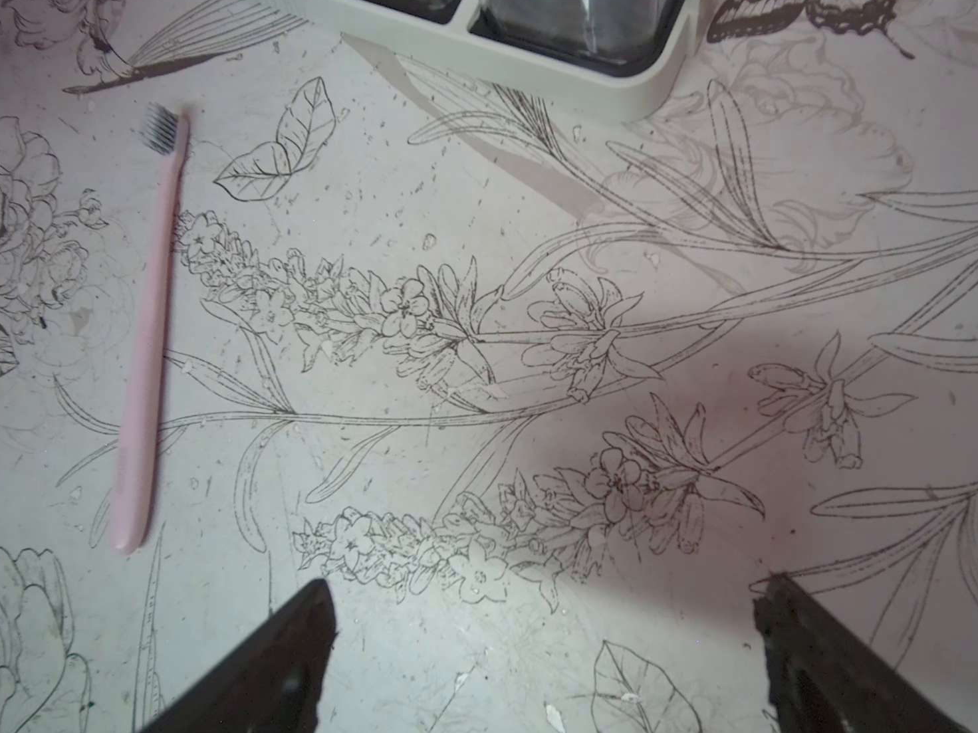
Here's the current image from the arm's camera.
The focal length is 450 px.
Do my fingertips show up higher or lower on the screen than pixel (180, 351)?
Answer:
Lower.
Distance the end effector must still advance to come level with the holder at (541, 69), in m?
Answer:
0.124 m.
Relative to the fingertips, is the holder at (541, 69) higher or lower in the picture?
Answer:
Higher.
